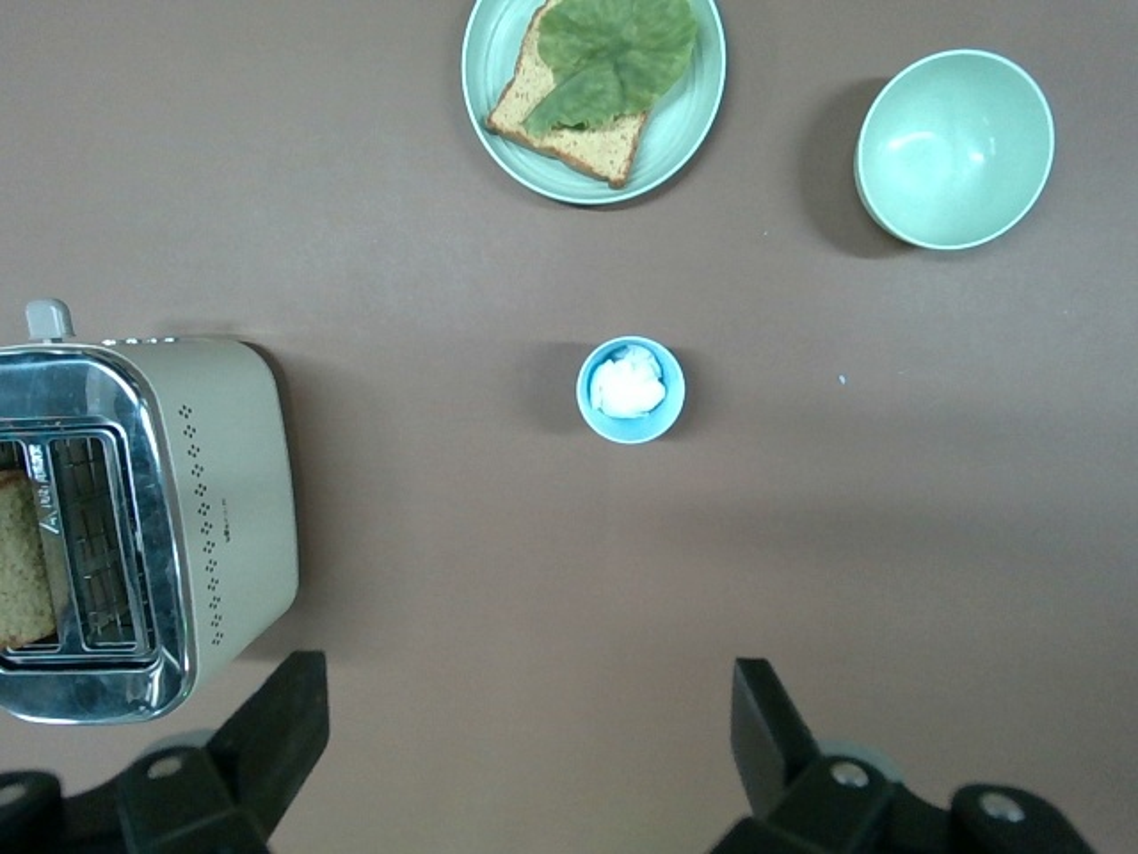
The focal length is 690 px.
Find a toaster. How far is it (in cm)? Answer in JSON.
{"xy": [148, 443], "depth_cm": 41.9}
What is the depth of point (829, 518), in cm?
58.7
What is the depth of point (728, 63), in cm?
53.2
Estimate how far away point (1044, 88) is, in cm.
52.3
